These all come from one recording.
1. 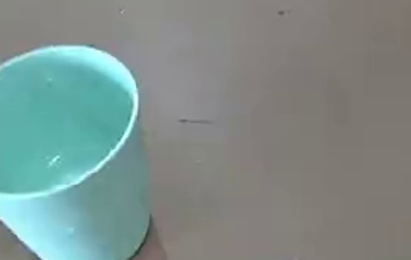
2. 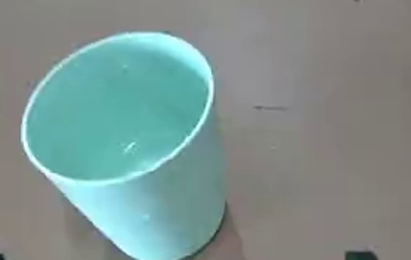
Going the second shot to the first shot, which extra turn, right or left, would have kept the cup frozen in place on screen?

Left.

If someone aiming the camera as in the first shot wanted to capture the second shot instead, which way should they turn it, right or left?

Left.

